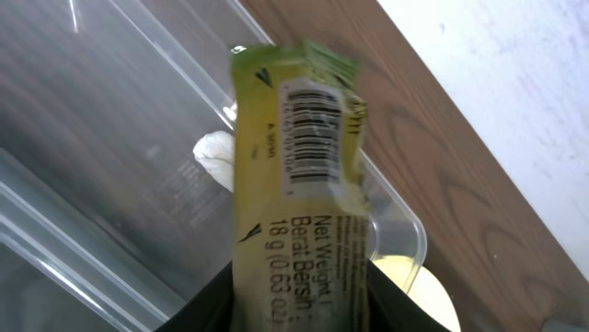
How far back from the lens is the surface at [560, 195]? 0.397 m
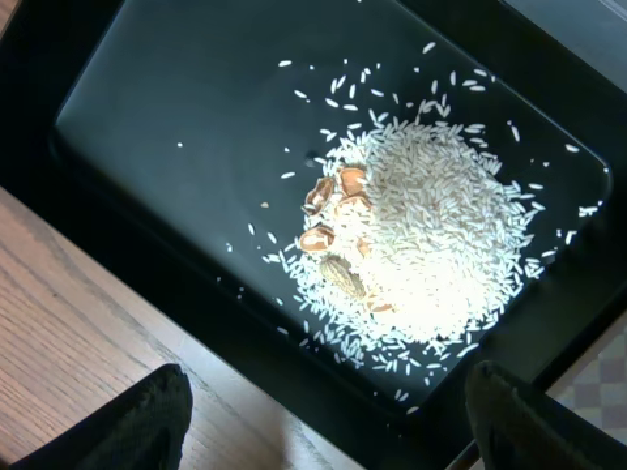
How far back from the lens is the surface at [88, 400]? 0.256 m
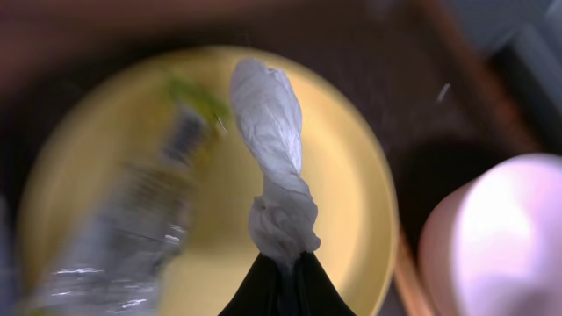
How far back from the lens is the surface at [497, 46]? 0.225 m
